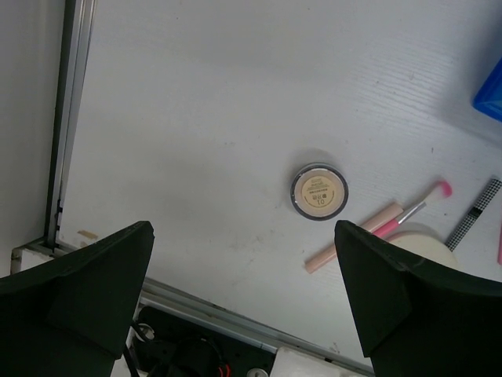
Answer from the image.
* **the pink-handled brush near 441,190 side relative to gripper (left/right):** right
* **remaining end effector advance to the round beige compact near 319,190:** 12.8 centimetres
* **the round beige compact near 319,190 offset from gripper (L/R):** right by 7.8 centimetres
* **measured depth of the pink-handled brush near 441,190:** 32.8 centimetres
